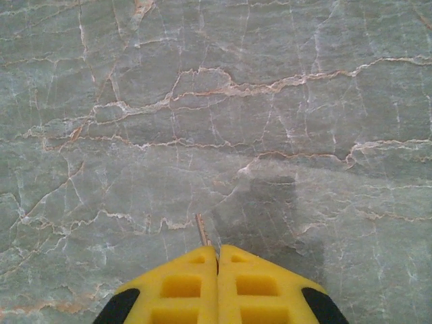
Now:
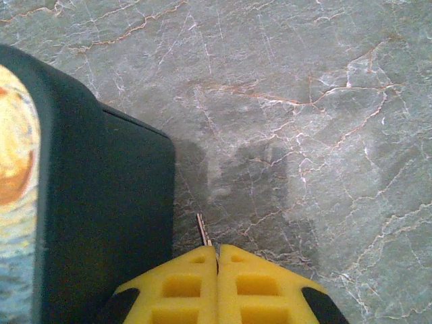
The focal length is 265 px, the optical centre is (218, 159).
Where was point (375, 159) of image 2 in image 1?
out of view
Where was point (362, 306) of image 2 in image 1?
out of view
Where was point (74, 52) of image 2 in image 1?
[361, 215]
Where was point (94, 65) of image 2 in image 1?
[383, 238]
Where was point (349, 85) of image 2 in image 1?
out of view
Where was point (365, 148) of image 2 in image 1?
out of view
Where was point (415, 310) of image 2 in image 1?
out of view
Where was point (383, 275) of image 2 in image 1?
out of view
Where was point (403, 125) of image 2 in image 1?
out of view
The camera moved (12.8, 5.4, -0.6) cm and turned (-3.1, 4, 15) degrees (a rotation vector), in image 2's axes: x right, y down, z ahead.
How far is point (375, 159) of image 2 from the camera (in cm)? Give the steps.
Match in image 1: out of view, so can't triangulate
Estimated depth ≈ 10.7 cm
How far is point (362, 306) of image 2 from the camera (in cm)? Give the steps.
Match in image 1: out of view, so can't triangulate
Estimated depth ≈ 10.4 cm
